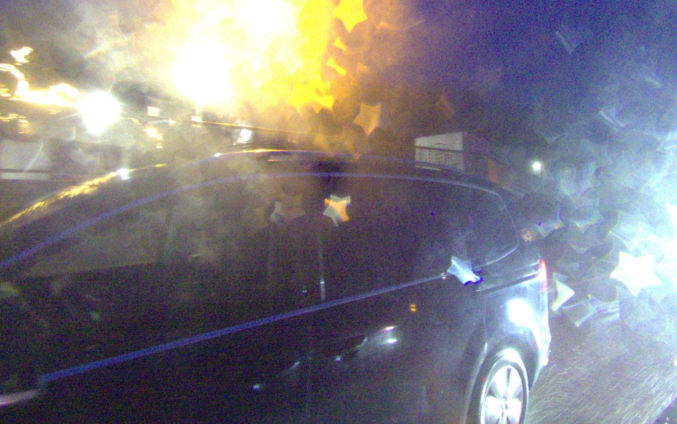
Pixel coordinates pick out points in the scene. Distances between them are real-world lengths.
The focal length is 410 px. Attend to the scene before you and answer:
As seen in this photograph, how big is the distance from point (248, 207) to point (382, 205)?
2.11ft

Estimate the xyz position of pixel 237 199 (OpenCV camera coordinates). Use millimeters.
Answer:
(-381, -44, 1558)

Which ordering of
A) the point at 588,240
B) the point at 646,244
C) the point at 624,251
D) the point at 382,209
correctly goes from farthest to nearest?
the point at 588,240
the point at 646,244
the point at 624,251
the point at 382,209

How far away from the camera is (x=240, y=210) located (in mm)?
1618

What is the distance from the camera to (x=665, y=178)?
27.5 m

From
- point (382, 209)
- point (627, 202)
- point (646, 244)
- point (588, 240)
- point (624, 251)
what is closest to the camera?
point (382, 209)

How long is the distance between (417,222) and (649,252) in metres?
12.4

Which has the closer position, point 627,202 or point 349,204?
point 349,204

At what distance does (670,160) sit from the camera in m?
27.3

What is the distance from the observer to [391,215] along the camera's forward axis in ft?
6.98

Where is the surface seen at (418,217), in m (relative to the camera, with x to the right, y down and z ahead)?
(0.48, 0.03, 2.44)

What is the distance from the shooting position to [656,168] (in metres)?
27.9

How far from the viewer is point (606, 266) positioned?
9.13m

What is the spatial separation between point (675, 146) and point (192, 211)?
3503 centimetres

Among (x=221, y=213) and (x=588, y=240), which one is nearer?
(x=221, y=213)

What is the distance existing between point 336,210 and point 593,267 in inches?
354

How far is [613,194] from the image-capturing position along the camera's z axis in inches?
2464

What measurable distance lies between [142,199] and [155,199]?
0.04 metres

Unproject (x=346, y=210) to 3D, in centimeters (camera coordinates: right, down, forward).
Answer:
(4, -1, 183)

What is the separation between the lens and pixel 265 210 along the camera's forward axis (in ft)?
5.67

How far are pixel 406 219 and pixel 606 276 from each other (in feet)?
26.0

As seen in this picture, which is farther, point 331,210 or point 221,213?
point 331,210

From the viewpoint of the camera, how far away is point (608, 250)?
12.0 m
